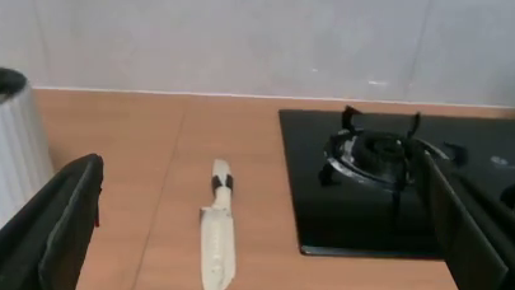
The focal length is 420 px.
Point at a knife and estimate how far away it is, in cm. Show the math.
Location: (219, 262)
Edge pixels: (201, 230), (233, 230)
Span in pixels = 233 - 201 = 32 px
True span ≈ 4.0 cm
Depth = focal length · true span / span in pixels = 420 · 4.0 / 32 = 52.5 cm
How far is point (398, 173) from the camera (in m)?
0.664
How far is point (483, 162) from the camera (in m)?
0.731
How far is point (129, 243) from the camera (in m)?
0.520
